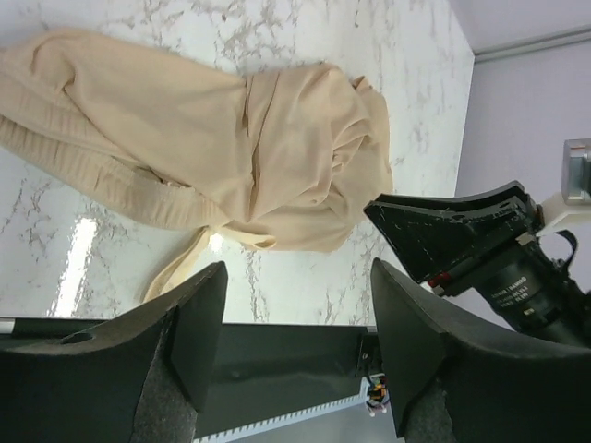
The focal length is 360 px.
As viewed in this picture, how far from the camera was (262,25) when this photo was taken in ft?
1.28

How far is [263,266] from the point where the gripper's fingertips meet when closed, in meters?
0.28

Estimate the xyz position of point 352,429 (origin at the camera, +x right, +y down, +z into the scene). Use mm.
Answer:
(85, 342, 593)

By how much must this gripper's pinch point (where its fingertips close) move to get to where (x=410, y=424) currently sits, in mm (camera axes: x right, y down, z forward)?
(32, 36, -52)

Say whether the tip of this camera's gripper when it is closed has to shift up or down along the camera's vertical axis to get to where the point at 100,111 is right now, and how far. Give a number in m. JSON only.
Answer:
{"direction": "up", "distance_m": 0.099}

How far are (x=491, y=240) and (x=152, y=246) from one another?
27.5cm

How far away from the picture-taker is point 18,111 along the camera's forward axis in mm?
235

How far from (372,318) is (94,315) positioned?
0.45 meters

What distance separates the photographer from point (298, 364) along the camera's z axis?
18.71 inches

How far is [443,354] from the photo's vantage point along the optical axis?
74 millimetres

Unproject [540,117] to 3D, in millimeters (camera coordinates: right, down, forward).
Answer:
(572, -251, 851)

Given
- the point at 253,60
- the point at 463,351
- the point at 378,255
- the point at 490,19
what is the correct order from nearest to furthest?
1. the point at 463,351
2. the point at 253,60
3. the point at 378,255
4. the point at 490,19

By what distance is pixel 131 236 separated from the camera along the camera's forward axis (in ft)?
0.99

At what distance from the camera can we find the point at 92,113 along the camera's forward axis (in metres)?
0.25

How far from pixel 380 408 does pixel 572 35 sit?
36.65 inches

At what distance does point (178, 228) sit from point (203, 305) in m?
0.20

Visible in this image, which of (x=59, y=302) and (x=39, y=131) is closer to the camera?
(x=39, y=131)

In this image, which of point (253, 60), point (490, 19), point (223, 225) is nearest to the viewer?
point (223, 225)

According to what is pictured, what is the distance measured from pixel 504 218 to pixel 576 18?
0.85 meters

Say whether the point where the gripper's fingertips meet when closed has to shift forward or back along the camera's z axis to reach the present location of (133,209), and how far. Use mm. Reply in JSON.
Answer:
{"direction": "forward", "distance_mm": 147}

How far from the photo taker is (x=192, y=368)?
103mm

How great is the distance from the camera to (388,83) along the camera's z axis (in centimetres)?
60.4

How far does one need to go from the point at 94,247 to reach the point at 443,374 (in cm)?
28.1

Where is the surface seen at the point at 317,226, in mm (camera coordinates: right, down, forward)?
(21, 4, 464)

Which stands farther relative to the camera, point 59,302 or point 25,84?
point 59,302

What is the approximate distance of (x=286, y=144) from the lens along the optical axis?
373 millimetres

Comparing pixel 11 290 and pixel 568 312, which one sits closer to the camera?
pixel 11 290
